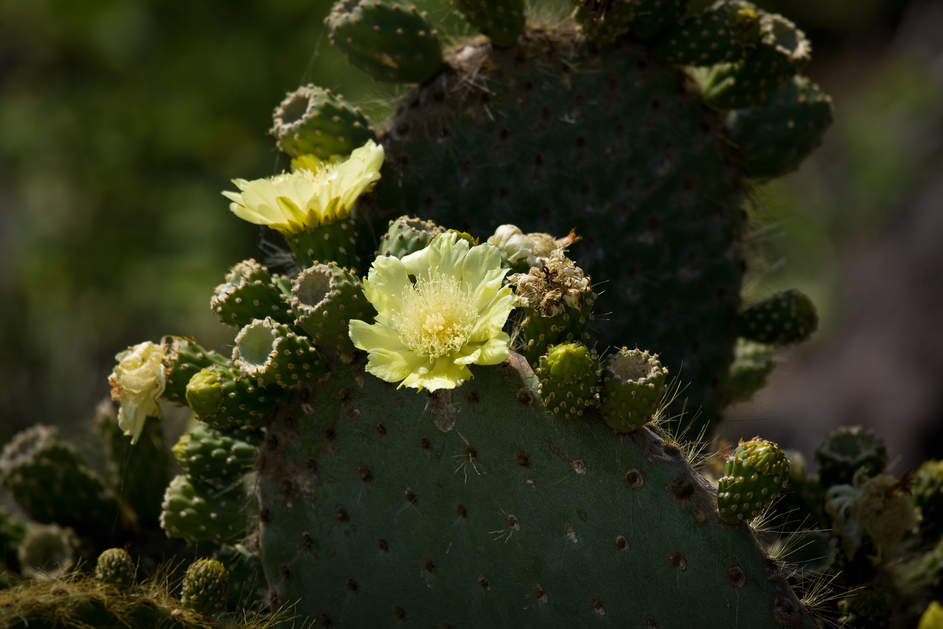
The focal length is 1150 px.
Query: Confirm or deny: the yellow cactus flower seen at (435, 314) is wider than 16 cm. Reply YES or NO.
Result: NO
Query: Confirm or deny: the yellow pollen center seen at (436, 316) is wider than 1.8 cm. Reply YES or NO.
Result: YES
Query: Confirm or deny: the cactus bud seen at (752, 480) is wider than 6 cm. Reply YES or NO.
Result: NO
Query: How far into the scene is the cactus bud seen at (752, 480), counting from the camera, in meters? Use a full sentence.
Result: The distance between the lens and the cactus bud seen at (752, 480) is 0.453 m.
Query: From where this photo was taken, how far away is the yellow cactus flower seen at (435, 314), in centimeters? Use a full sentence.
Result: The yellow cactus flower seen at (435, 314) sits 47.1 cm from the camera.
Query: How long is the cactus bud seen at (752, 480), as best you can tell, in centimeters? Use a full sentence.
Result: The actual length of the cactus bud seen at (752, 480) is close to 3.6 cm.
